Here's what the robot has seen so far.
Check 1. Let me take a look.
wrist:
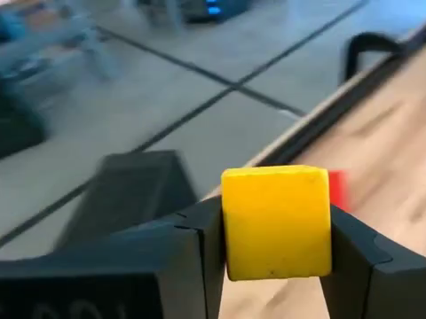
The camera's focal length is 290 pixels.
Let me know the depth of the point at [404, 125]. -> The depth is 35 cm.
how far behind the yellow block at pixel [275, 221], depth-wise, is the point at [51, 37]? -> Something like 228 cm.
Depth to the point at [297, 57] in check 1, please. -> I'd estimate 223 cm.
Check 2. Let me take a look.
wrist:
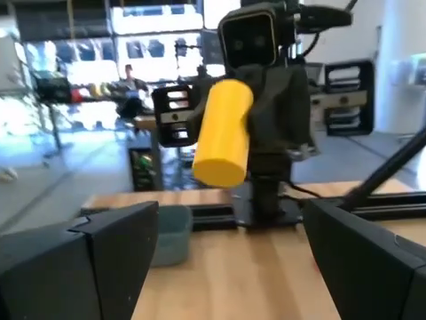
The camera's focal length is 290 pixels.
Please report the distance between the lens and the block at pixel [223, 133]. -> About 16 cm from the camera.
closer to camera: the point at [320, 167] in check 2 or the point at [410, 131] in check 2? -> Closer: the point at [320, 167] in check 2
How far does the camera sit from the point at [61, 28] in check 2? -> Estimated at 382 cm.
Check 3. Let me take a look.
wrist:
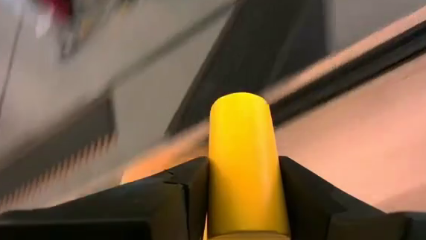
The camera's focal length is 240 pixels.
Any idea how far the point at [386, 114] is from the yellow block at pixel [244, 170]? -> I get 18 cm.
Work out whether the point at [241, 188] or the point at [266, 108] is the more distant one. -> Farther: the point at [266, 108]
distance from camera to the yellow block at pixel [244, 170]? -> It's roughly 9 cm from the lens.
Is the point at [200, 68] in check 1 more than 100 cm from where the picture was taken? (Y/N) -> Y.
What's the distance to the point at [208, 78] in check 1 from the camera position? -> Roughly 235 cm.
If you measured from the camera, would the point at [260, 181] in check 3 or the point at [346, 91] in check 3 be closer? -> The point at [260, 181] in check 3 is nearer.
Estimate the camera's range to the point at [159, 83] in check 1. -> The depth is 249 cm.
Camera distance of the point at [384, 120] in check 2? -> Its depth is about 409 cm.
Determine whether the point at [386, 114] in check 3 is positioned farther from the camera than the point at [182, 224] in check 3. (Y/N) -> Y.
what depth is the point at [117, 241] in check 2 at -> I'd estimate 7 cm.
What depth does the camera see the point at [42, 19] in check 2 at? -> Looks like 378 cm.
